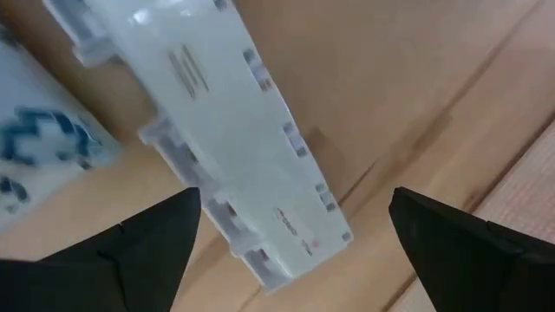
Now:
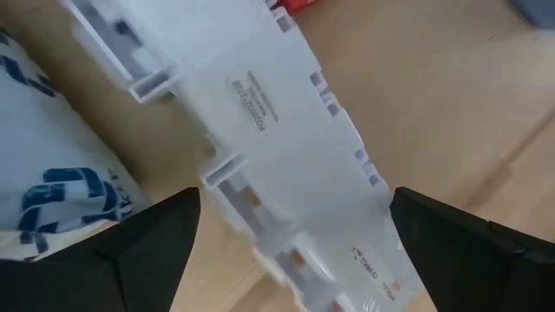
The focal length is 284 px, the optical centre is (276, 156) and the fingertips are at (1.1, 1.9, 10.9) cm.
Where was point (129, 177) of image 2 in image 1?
[99, 125]
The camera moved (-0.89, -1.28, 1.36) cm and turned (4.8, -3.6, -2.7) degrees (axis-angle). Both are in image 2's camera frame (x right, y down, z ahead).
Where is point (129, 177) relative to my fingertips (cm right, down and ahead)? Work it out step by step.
In image 1: (99, 125)
Lens distortion: small
With the camera's turn undone = (99, 125) rotated by (-4.8, 3.6, 2.7) degrees = (125, 142)
Disparity in y = 142 − 177 = -35 px
Pixels from centre = 142 − 156 = -14 px
Depth = (focal length × move down − pixels from centre × move ahead) ÷ disparity = (284 × (-1.28) − (-14) × 1.36) ÷ (-35) = (-363.52 − (-19.04)) ÷ (-35) = -344.48 ÷ (-35) = 9.8 cm
Right of the camera = (x − centre x) × depth ÷ focal length = (129 − 276) × 9.8 ÷ 284 = -5.1 cm
Down from the camera = (y − centre y) × depth ÷ focal length = (177 − 156) × 9.8 ÷ 284 = 0.7 cm
Offset = (right, down, depth) − fingertips = (-5.1, 0.7, 9.8) − (1.1, 1.9, 10.9) = (-6.2, -1.2, -1.1) cm
Between the fingers? no
